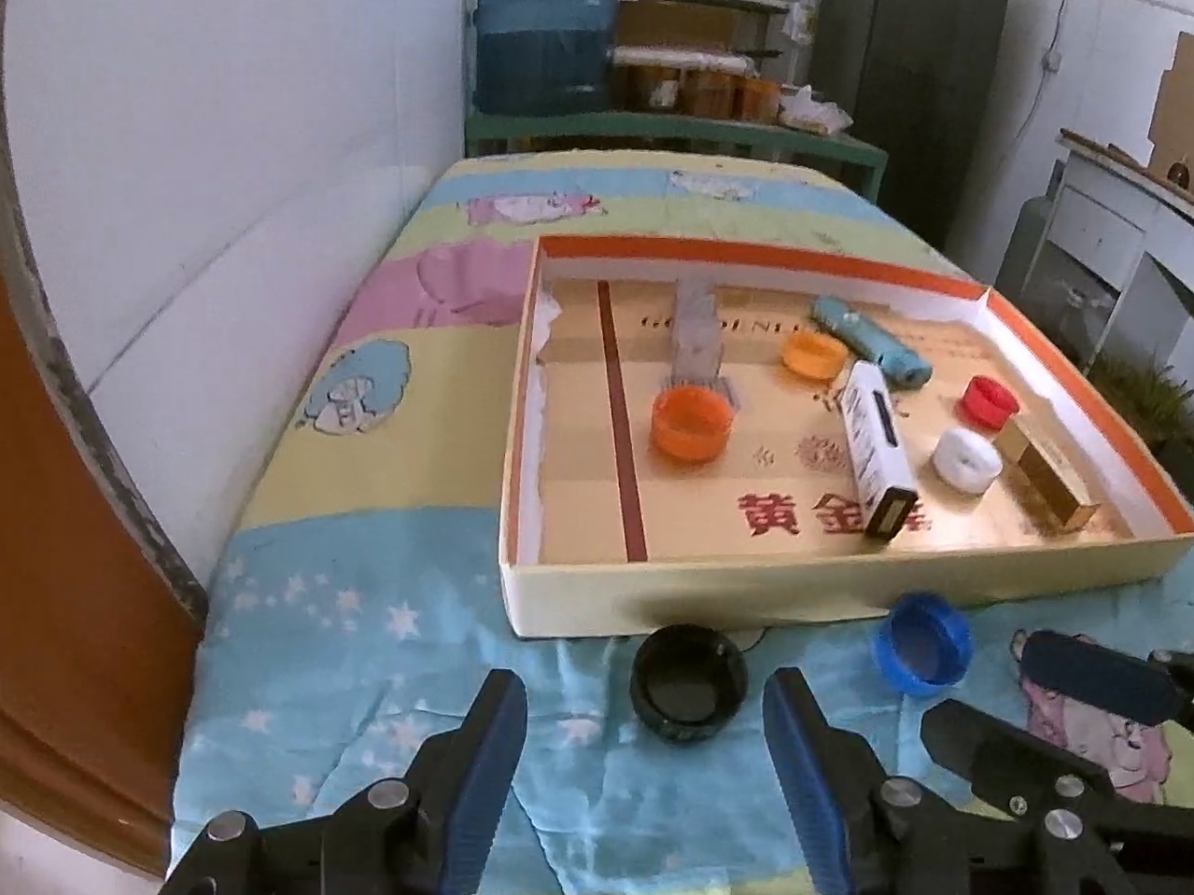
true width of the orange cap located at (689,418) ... 2.9cm
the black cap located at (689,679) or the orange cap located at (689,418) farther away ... the orange cap
